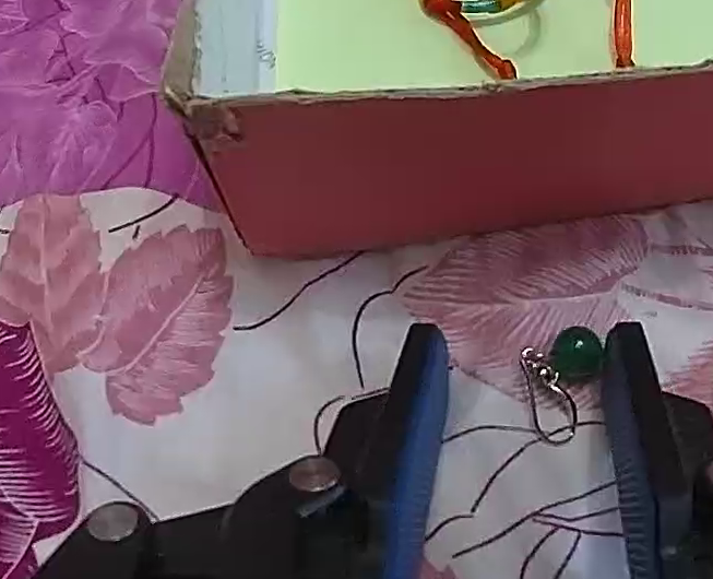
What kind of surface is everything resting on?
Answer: A floral-patterned cloth
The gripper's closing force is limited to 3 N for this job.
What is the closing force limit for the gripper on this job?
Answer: The gripper's closing force is limited to 3 N.
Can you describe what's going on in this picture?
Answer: A gripper with two black and blue jaws is open around an earring that has a round green bead and a silvery hook. Behind it is a box with a reddish side, holding yellow-green paper and something with orange-red parts. Everything sits on a white fabric printed with pink and purple leaves and flowers.
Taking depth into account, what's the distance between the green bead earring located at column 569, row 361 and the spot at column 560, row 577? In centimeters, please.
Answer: 3.9 cm
